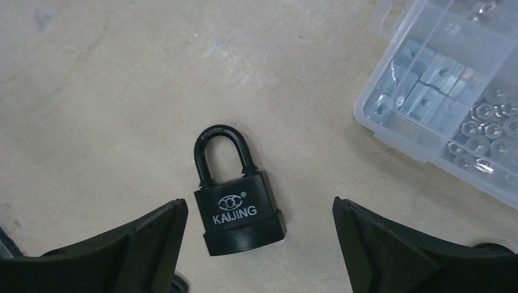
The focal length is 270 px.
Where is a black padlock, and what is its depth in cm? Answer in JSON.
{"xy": [242, 215], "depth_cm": 17.7}
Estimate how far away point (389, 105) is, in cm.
14.1
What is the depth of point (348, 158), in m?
0.186
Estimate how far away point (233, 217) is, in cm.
17.8
